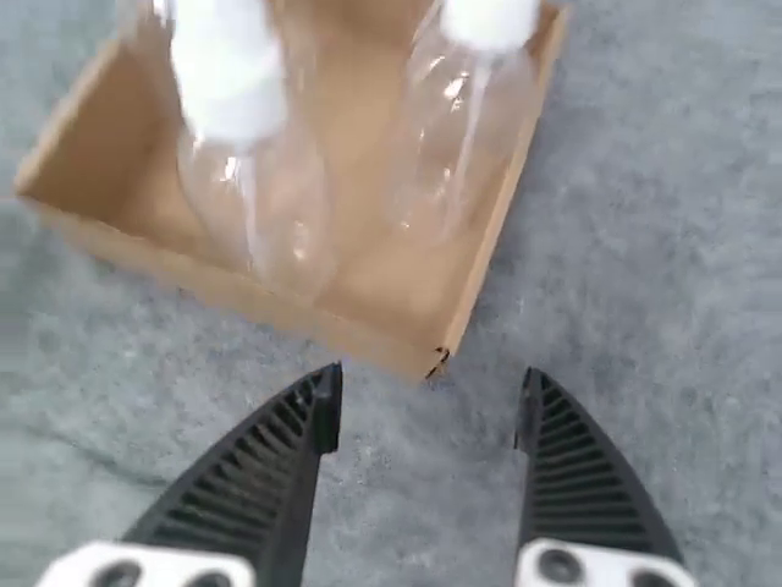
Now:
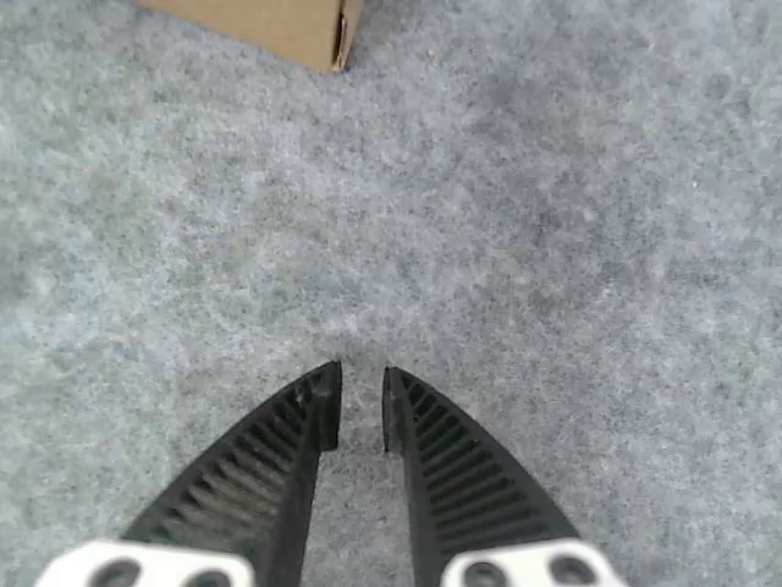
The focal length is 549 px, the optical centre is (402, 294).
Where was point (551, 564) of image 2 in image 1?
on the gripper
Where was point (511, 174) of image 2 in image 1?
hidden
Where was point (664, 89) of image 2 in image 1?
[648, 397]
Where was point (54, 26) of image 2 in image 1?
[259, 355]
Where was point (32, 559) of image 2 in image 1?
out of view
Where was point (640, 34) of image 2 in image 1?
[630, 358]
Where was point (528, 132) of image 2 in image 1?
hidden
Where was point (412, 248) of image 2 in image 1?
[472, 509]
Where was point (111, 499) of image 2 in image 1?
out of view
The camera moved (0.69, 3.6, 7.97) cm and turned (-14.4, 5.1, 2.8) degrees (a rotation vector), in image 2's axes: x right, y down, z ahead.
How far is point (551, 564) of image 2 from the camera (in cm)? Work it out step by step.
In image 1: it moves with the camera, so can't triangulate
Estimated depth ≈ 7.4 cm
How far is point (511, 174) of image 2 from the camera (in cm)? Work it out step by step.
In image 1: hidden, so can't triangulate
Estimated depth ≈ 14.2 cm
